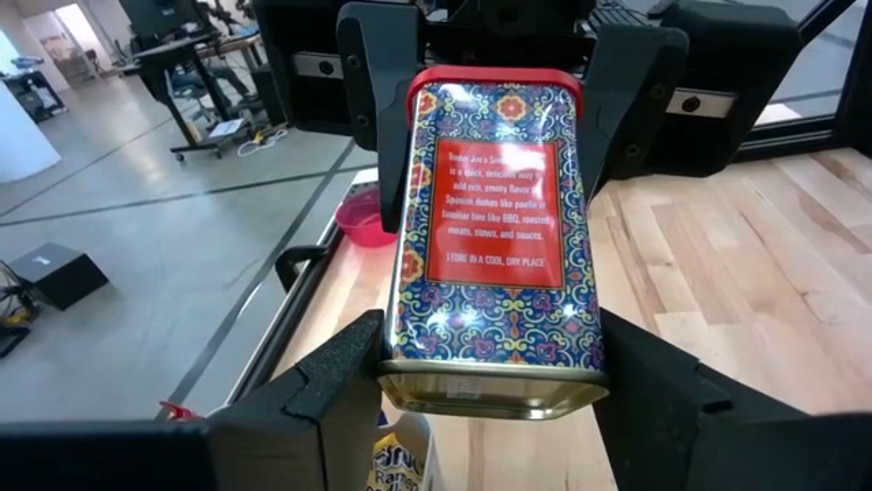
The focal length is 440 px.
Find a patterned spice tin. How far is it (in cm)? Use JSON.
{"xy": [495, 338], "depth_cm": 8.4}
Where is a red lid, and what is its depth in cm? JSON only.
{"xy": [446, 72], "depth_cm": 11.8}
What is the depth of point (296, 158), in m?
3.555
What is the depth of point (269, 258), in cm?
239.4
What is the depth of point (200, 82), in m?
3.987
